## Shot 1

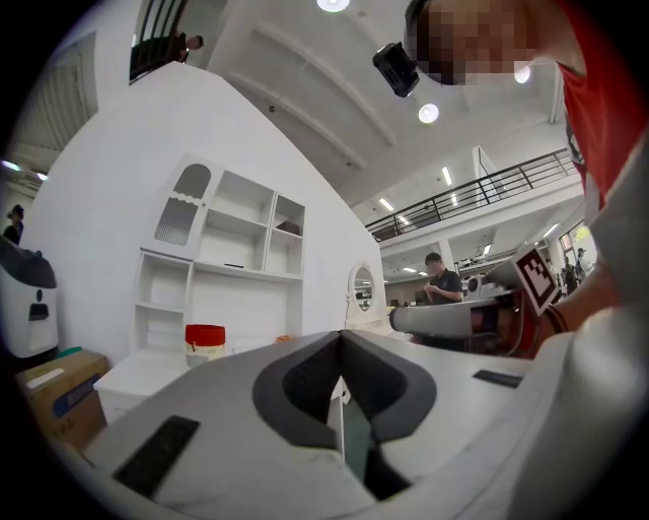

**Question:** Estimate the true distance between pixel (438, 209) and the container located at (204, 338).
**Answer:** approx. 4.37 meters

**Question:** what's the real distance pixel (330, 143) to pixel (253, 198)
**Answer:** approx. 3.33 meters

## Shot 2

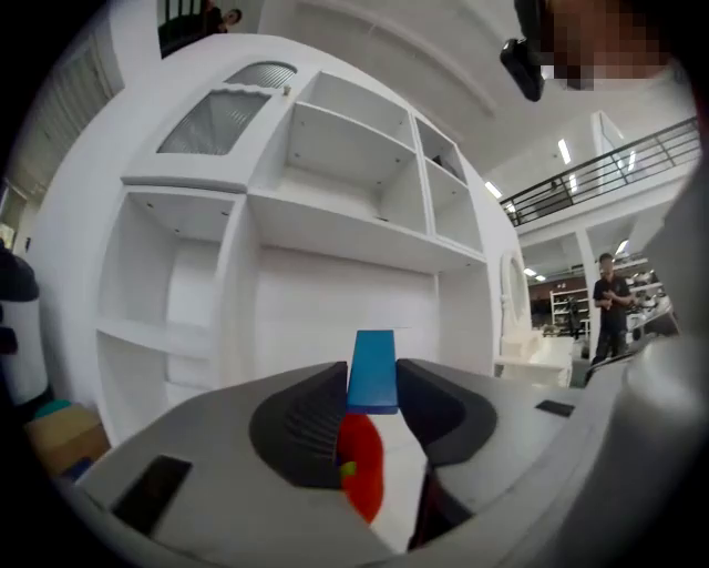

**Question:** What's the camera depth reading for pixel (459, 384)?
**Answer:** approx. 0.06 meters

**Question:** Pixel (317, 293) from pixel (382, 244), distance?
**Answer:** approx. 0.22 meters

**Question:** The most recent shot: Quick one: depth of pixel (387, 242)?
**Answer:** approx. 0.38 meters

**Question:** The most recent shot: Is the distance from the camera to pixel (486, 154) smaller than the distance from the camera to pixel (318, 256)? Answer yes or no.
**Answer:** no

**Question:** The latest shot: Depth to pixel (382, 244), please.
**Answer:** approx. 0.40 meters

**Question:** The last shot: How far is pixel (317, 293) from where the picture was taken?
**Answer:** approx. 0.46 meters

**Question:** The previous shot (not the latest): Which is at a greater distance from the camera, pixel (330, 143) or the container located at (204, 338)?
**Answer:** pixel (330, 143)

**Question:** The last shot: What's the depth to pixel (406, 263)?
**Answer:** approx. 0.53 meters

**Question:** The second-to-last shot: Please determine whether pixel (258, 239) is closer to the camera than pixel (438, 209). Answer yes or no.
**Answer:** yes

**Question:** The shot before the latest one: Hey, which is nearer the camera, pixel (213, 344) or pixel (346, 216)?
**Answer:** pixel (213, 344)

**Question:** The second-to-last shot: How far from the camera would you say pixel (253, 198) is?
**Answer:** approx. 1.05 meters

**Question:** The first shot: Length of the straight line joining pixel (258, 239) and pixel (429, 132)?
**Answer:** approx. 4.68 meters

